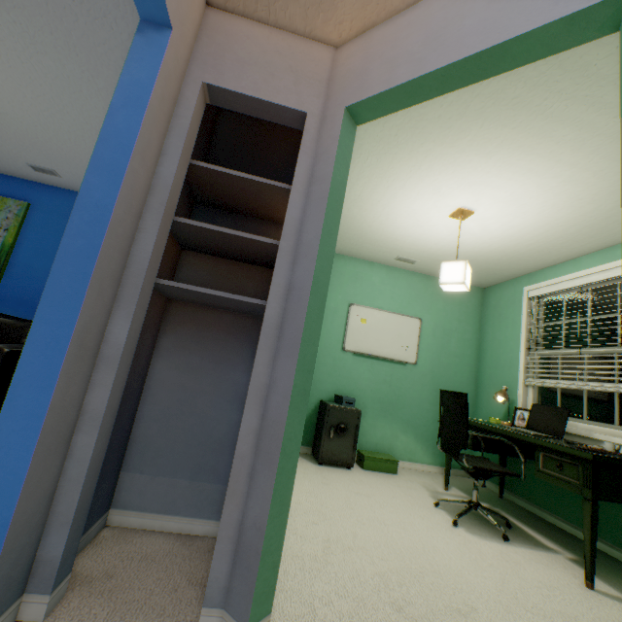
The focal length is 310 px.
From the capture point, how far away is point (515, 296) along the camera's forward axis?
12.4 ft

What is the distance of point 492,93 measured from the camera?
163 centimetres

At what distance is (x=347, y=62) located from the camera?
4.82ft

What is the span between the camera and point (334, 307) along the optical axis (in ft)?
13.1

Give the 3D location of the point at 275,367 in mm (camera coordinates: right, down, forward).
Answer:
(-141, 226, 1234)

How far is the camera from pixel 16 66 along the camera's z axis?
2.02 m

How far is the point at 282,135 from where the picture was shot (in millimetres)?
2082

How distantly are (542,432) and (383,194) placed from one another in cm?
248

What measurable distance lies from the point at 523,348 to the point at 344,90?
3.38 metres

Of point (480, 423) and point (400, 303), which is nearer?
point (480, 423)

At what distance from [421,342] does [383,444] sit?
4.52 feet

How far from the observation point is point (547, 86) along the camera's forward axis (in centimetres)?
154

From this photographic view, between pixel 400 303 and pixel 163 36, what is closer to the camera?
pixel 163 36

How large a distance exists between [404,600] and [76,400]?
163 cm

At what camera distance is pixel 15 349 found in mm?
2533

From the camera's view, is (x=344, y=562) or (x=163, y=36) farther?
(x=344, y=562)

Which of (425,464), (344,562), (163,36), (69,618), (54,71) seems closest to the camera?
(69,618)

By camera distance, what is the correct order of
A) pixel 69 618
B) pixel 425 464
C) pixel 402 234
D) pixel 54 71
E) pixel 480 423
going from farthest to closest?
pixel 425 464 → pixel 402 234 → pixel 480 423 → pixel 54 71 → pixel 69 618

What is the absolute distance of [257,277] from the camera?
1.90 metres

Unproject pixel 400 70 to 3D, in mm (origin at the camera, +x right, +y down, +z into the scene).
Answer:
(365, -976, 1262)

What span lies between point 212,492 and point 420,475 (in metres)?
2.78

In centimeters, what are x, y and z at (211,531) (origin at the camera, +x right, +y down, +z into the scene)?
(-53, 116, 164)

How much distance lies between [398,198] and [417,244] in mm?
905
